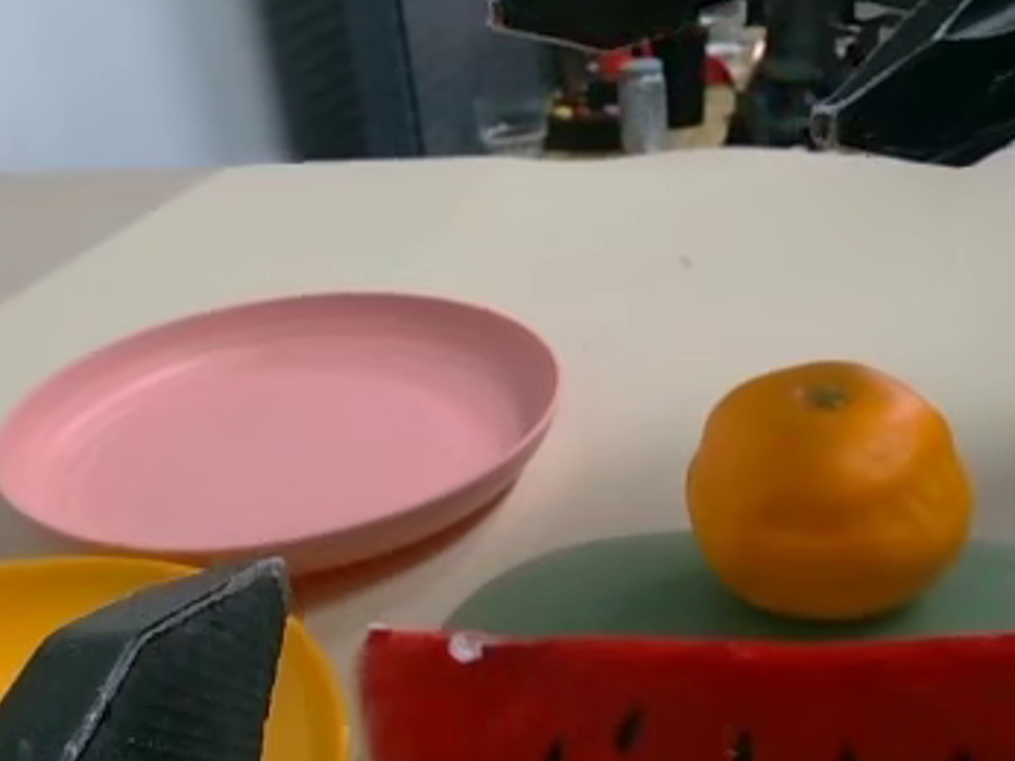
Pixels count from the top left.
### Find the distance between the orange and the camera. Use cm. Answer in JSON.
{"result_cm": 27.9}

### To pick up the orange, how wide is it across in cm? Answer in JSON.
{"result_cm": 7.2}

